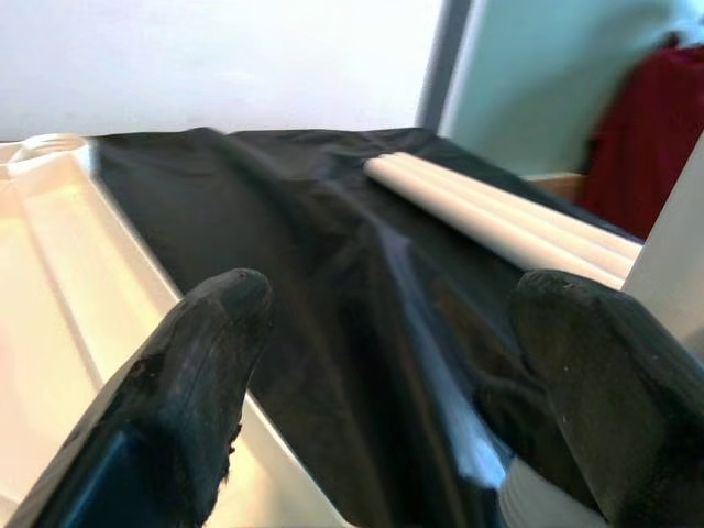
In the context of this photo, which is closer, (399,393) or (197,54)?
(399,393)

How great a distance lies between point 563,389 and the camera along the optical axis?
81 millimetres

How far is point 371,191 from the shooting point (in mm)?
508

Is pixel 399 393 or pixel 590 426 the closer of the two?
pixel 590 426

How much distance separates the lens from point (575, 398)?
0.078 metres

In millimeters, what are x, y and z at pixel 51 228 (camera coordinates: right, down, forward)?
(-251, -31, 349)

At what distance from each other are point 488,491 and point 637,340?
0.549 ft

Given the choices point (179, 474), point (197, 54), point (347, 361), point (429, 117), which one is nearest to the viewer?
point (179, 474)

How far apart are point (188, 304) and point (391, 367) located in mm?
197

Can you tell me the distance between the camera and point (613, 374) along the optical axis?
0.068 m

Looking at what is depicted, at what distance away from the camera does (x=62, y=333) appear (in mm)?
260

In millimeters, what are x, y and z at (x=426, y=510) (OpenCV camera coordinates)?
(29, 110, 197)

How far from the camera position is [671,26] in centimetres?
102.3

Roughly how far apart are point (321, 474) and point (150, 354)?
16.8 centimetres

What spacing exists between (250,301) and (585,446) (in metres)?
0.066

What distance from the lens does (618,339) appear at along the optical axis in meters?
0.069

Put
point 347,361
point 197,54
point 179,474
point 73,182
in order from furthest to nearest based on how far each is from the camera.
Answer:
1. point 197,54
2. point 73,182
3. point 347,361
4. point 179,474

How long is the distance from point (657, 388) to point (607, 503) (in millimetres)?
22

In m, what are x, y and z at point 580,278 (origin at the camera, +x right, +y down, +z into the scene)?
(0.042, 0.002, 0.085)

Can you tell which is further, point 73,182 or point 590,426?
point 73,182

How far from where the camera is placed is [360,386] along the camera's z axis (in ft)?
0.826

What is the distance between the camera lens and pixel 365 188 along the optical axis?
20.37 inches

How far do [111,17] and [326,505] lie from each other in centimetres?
57.5
